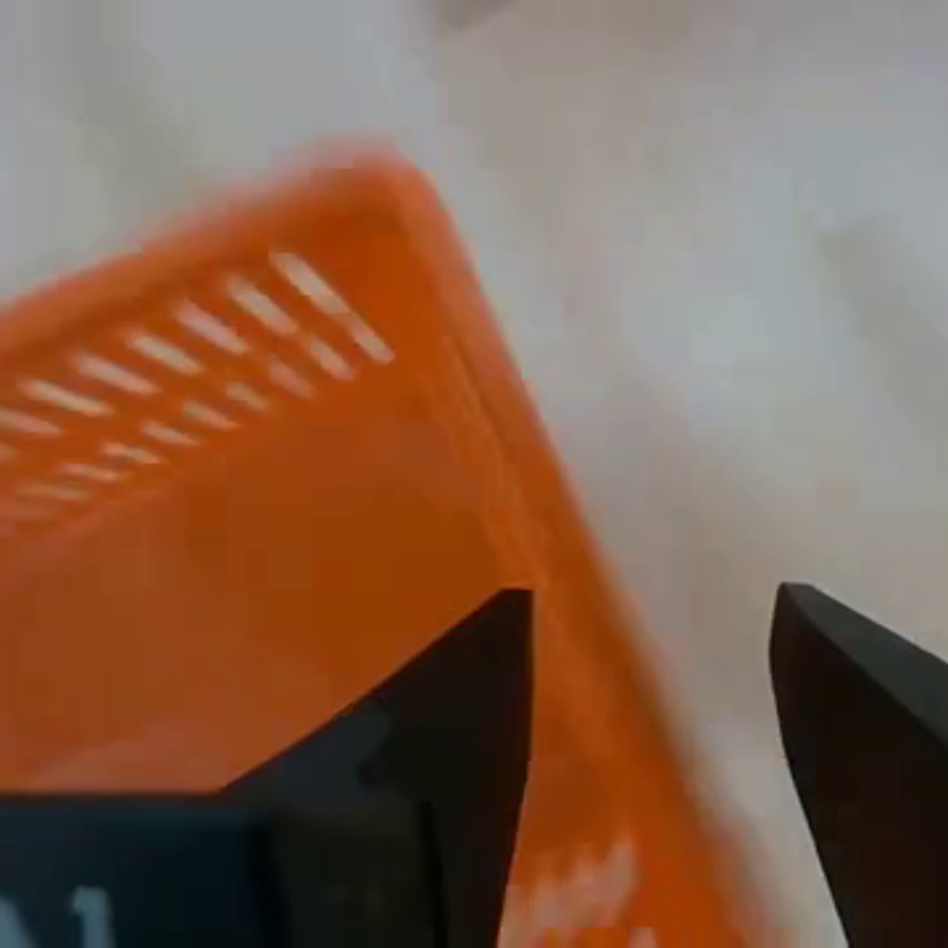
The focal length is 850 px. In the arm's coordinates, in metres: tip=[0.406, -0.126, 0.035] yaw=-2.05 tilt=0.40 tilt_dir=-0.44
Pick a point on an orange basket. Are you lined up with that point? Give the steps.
Orange basket: pixel (109, 535)
Spot straight below the gripper: (626, 587)
Gap right in the image ≈ -0.097 m
Gap up in the image ≈ 0.009 m
Image right, in the arm's axes = (cos(yaw), sin(yaw)) = (cos(-2.05), sin(-2.05)) = (-0.461, -0.887)
Image up, in the arm's axes = (-sin(yaw), cos(yaw)) = (0.887, -0.461)
Move = gap right × image right + gap up × image up = -0.097 × (-0.461, -0.887) + 0.009 × (0.887, -0.461) = (0.053, 0.082) m
New position = tip + move = (0.406, -0.126) + (0.053, 0.082) = (0.459, -0.044) m
Distance to move = √(0.053² + 0.082²) = 0.098 m
Lined up (within 0.02 m)? 0.098 ≥ 0.02, so no
